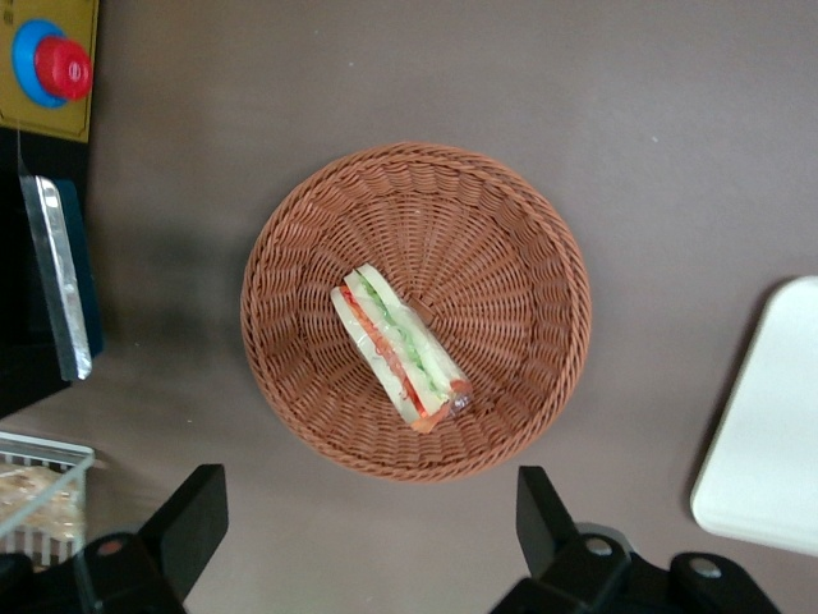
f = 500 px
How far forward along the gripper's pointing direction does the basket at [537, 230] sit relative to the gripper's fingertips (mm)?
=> 249
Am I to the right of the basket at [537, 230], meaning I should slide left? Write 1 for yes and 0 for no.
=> 0
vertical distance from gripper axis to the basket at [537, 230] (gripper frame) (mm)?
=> 78 up
